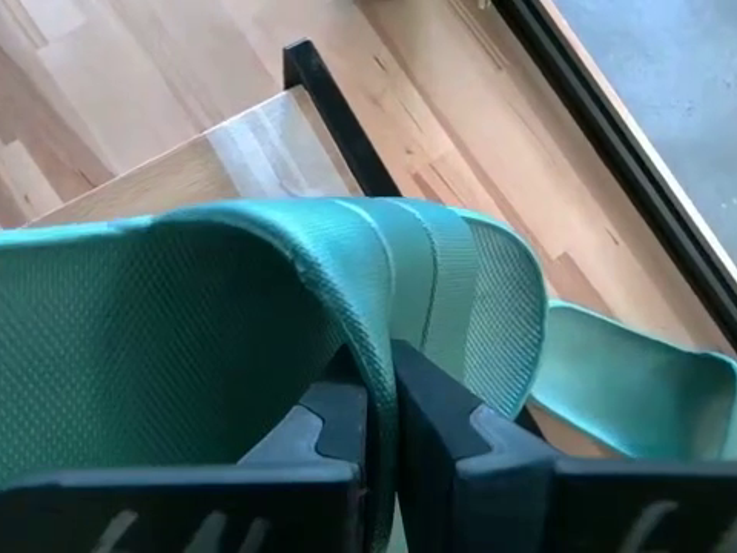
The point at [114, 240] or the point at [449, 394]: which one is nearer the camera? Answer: It's the point at [449, 394].
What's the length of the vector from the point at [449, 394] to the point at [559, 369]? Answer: Around 0.319 meters.
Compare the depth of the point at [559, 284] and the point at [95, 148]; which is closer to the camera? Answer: The point at [95, 148] is closer to the camera.
